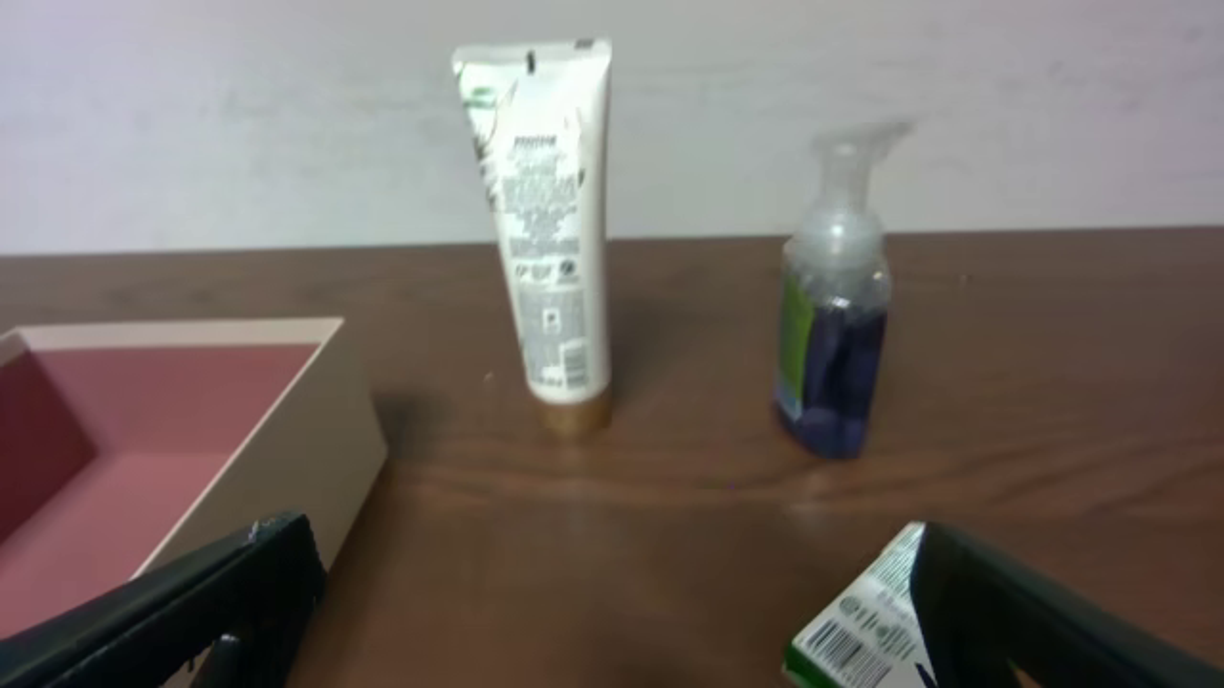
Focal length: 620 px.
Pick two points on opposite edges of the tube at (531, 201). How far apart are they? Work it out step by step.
Real span ≈ 18.4 cm
Edges: (531, 44), (531, 392)
Apparent span = 392 - 44 = 348 px
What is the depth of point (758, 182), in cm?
57.0
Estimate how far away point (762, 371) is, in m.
0.412
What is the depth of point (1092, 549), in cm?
27.8
